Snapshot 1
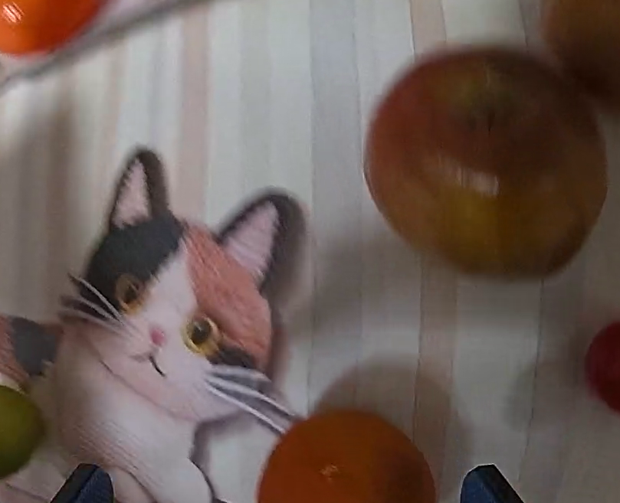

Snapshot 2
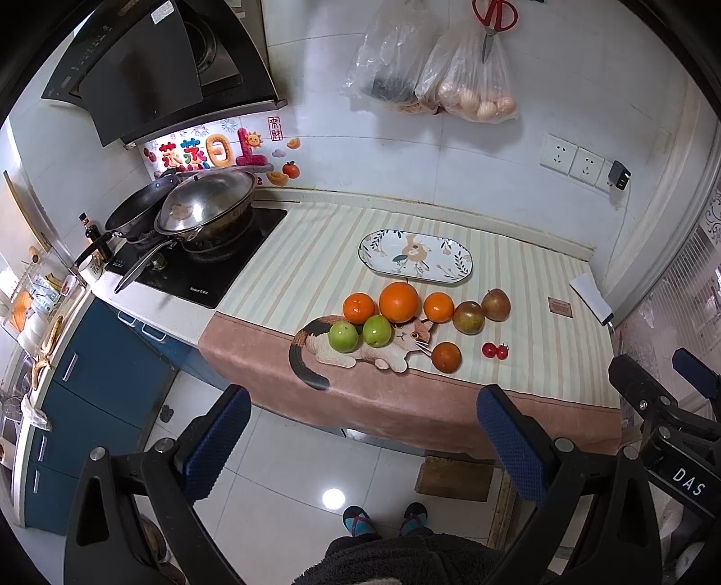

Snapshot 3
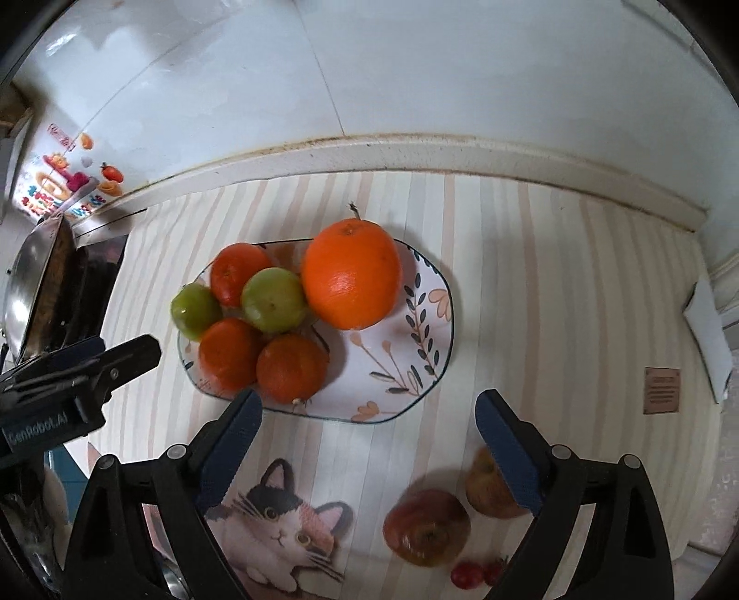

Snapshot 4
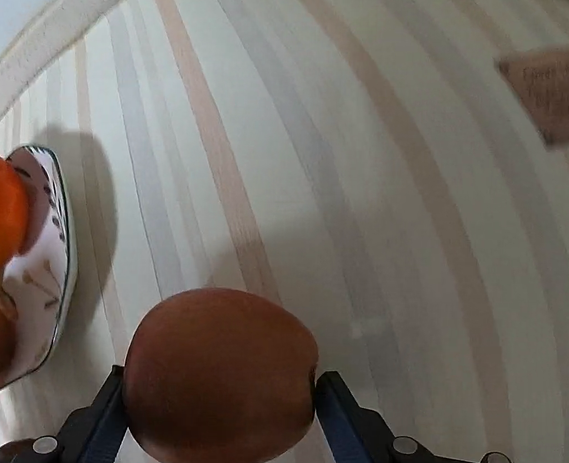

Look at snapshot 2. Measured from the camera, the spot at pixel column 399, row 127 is 0.593 metres away.
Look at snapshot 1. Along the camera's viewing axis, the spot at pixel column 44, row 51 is 0.192 metres out.
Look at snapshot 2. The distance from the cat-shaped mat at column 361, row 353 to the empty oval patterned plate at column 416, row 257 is 0.293 metres.
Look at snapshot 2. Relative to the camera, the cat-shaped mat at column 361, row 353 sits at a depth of 0.528 metres.
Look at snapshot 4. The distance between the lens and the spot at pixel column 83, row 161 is 0.196 metres.
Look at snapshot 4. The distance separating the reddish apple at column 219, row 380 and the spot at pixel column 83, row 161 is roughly 0.182 metres.
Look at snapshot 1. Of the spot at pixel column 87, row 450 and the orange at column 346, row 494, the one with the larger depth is the spot at pixel column 87, row 450.
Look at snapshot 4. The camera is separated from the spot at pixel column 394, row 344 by 0.126 metres.
